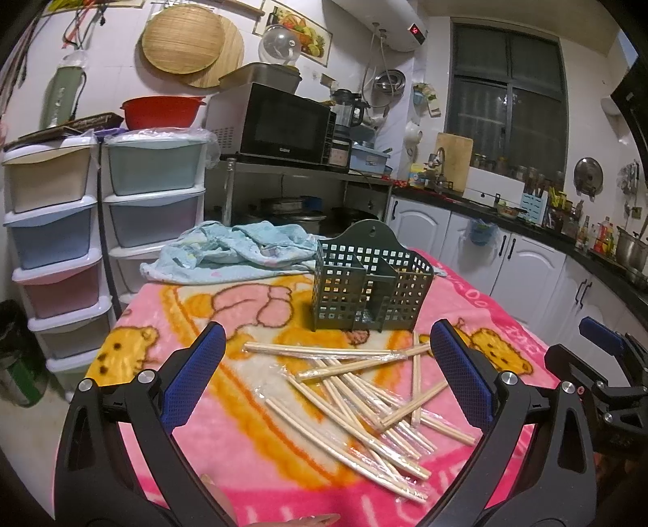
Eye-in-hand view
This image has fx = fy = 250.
quick check: the spot at pixel (321, 268) or the spot at pixel (352, 125) closer to cam? Return JSON. Answer: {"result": "spot at pixel (321, 268)"}
What is the depth value of the spot at pixel (448, 233), in centimetres? Return JSON. Answer: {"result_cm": 141.0}
The spot at pixel (352, 125) from the spot at pixel (385, 305), distance, in centimetres? Return JSON. Answer: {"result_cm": 106.1}
